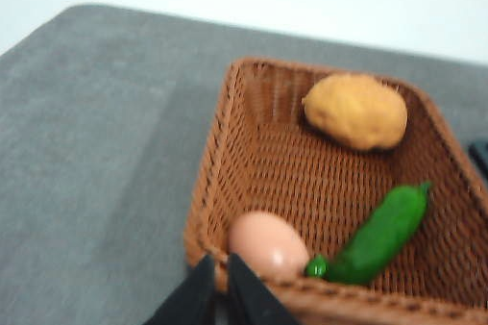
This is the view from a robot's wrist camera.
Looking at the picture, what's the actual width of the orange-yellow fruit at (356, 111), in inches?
3.7 in.
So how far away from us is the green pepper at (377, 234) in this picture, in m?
0.287 m.
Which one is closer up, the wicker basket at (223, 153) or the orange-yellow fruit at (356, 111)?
The wicker basket.
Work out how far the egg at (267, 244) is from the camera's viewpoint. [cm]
25.5 cm.
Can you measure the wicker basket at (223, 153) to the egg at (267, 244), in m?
0.079 m.
